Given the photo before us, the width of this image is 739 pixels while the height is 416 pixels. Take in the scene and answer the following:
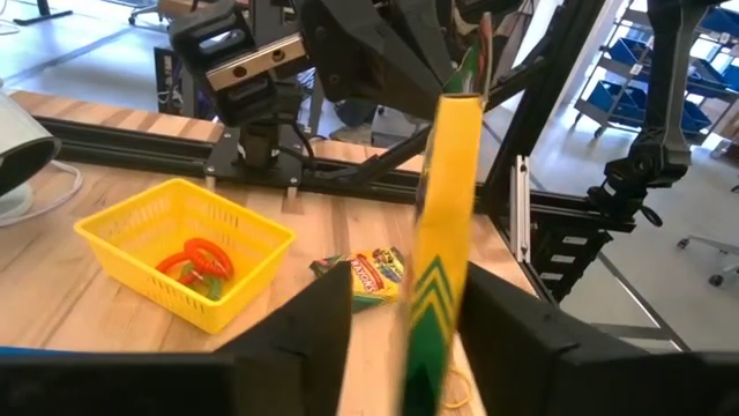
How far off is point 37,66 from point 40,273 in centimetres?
315.2

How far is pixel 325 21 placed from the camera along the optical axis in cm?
16.3

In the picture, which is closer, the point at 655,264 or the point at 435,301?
the point at 435,301

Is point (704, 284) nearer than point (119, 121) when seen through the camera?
No

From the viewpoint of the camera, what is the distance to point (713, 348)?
5.595 ft

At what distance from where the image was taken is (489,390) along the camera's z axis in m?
0.082

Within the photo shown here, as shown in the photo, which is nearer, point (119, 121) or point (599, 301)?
point (119, 121)

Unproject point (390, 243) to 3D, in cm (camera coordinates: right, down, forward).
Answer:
(2.4, 4.0, 48.0)

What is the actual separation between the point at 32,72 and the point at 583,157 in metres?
4.256

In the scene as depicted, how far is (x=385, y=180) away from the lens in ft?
1.878

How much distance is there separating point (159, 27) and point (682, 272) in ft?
15.483

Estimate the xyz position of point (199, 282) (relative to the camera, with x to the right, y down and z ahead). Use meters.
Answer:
(-0.162, 0.066, 0.349)

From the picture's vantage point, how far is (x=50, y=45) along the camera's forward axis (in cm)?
286.9

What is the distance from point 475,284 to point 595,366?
0.131 ft

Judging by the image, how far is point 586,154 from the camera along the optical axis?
3.408m

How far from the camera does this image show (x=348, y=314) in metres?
0.093

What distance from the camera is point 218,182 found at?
0.503 metres

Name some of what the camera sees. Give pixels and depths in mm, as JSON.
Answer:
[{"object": "yellow bin", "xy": [199, 265], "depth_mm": 346}]
